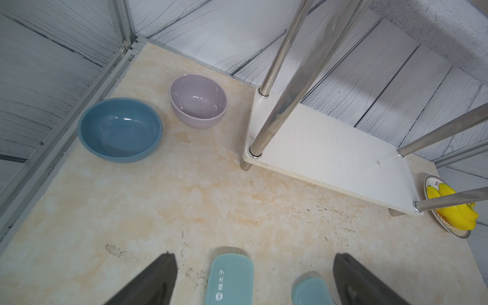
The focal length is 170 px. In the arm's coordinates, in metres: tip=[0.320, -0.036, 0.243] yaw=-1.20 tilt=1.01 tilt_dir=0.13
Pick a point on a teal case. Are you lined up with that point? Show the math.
Teal case: at (231, 277)
Spot straight below the gripper: (200, 260)
Error right in the image ≈ 0.051 m
Error up in the image ≈ -0.023 m
Image right, in the arm's axes = (cos(yaw), sin(yaw)) = (cos(-1.20), sin(-1.20)) = (0.362, -0.932)
Image up, in the arm's axes = (-sin(yaw), cos(yaw)) = (0.932, 0.362)
Move = error right × image right + error up × image up = 0.051 × (0.362, -0.932) + (-0.023) × (0.932, 0.362) = (-0.003, -0.056) m
New position = tip + move = (0.320, -0.036) + (-0.003, -0.056) = (0.317, -0.092) m
Length of the move = √((-0.003)² + (-0.056)²) = 0.056 m
Lined up (within 0.02 m)? 0.056 ≥ 0.02, so no
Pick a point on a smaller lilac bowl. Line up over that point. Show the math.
Smaller lilac bowl: at (197, 95)
Spot straight below the gripper: (200, 260)
Error right in the image ≈ -0.053 m
Error up in the image ≈ 0.303 m
Image right, in the arm's axes = (cos(yaw), sin(yaw)) = (cos(-1.20), sin(-1.20)) = (0.362, -0.932)
Image up, in the arm's axes = (-sin(yaw), cos(yaw)) = (0.932, 0.362)
Move = error right × image right + error up × image up = -0.053 × (0.362, -0.932) + 0.303 × (0.932, 0.362) = (0.263, 0.159) m
New position = tip + move = (0.320, -0.036) + (0.263, 0.159) = (0.583, 0.123) m
Length of the move = √(0.263² + 0.159²) = 0.307 m
Already lined up (within 0.02 m)? 0.307 ≥ 0.02, so no
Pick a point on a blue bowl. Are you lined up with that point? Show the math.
Blue bowl: at (119, 125)
Spot straight below the gripper: (200, 260)
Error right in the image ≈ -0.176 m
Error up in the image ≈ 0.206 m
Image right, in the arm's axes = (cos(yaw), sin(yaw)) = (cos(-1.20), sin(-1.20)) = (0.362, -0.932)
Image up, in the arm's axes = (-sin(yaw), cos(yaw)) = (0.932, 0.362)
Move = error right × image right + error up × image up = -0.176 × (0.362, -0.932) + 0.206 × (0.932, 0.362) = (0.128, 0.239) m
New position = tip + move = (0.320, -0.036) + (0.128, 0.239) = (0.448, 0.203) m
Length of the move = √(0.128² + 0.239²) = 0.271 m
Lined up (within 0.02 m)? 0.271 ≥ 0.02, so no
